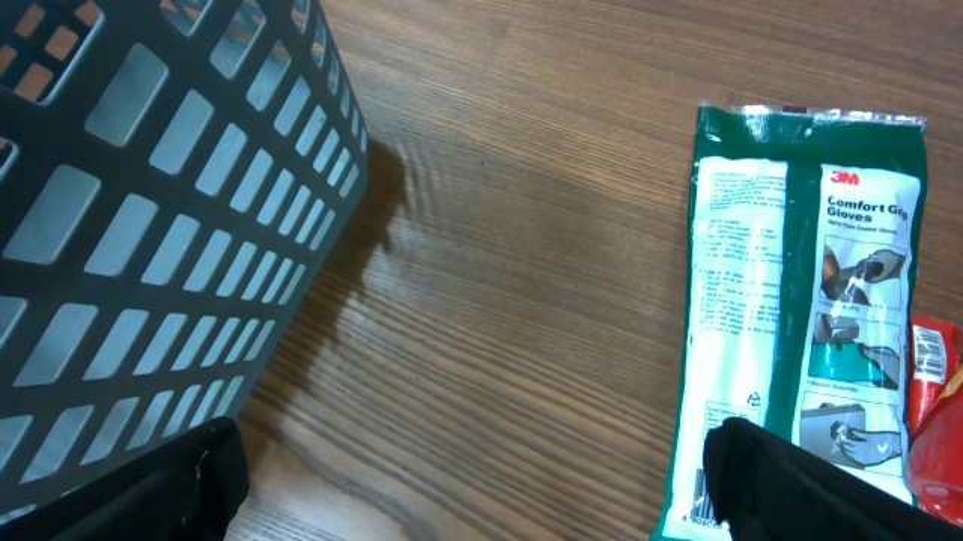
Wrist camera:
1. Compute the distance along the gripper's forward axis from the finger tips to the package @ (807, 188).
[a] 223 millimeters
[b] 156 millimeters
a
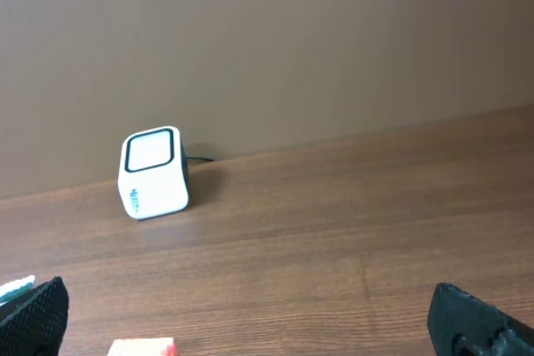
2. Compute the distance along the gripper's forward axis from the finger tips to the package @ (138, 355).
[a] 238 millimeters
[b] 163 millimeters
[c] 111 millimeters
c
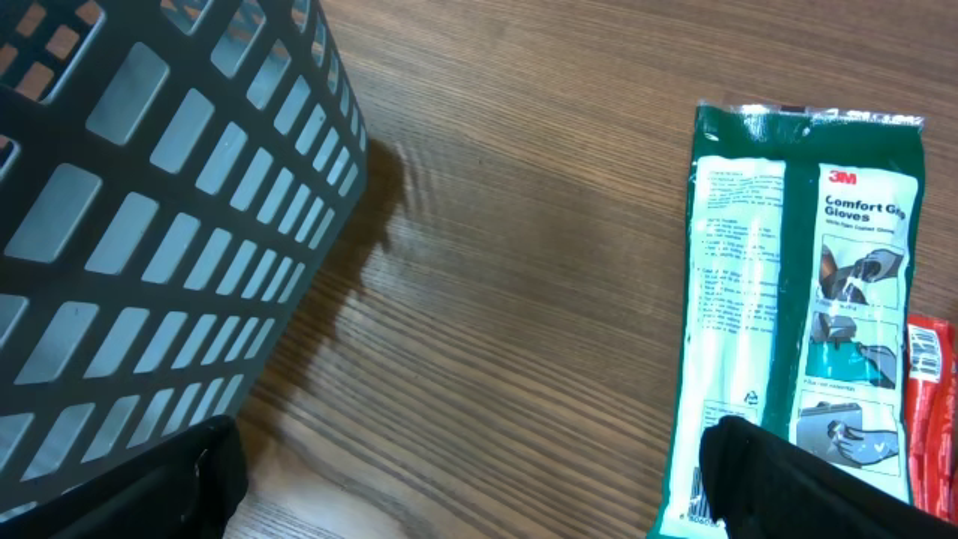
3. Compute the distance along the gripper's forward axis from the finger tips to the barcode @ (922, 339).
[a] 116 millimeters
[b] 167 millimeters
b
